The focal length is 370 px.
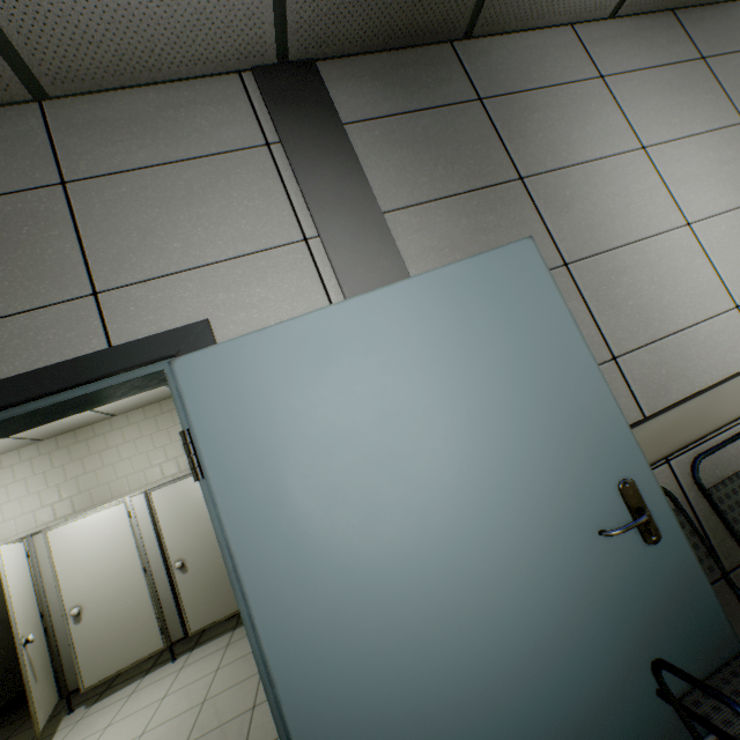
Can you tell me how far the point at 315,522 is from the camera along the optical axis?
1.20 meters

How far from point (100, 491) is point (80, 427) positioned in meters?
1.03

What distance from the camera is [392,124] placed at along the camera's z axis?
178cm

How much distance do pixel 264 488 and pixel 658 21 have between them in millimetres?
3501

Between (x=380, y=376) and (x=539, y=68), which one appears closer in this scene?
(x=380, y=376)

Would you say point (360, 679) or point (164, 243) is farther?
point (164, 243)

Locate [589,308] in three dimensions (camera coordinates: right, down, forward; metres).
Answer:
(1.02, -0.29, 1.72)

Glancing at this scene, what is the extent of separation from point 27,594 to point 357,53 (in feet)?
18.8

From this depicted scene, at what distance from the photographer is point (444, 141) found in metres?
1.80

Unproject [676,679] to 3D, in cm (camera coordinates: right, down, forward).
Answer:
(99, 100, 120)

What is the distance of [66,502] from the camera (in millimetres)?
5457

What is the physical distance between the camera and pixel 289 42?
1.64 m

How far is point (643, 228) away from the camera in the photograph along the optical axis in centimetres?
189

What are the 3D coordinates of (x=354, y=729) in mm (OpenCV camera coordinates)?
(-46, 1063, 1096)

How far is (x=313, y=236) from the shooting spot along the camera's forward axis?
1570mm

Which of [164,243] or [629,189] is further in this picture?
[629,189]

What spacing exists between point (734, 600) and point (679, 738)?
652mm

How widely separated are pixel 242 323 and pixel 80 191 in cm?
82

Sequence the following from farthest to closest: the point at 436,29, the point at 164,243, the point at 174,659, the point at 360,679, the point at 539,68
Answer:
the point at 174,659 > the point at 539,68 > the point at 436,29 > the point at 164,243 > the point at 360,679

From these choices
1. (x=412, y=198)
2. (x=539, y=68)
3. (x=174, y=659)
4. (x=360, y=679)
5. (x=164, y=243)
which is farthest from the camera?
(x=174, y=659)

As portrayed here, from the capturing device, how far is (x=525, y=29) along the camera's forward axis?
204cm

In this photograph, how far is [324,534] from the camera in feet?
3.92

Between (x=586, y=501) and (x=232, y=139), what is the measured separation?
6.62 feet
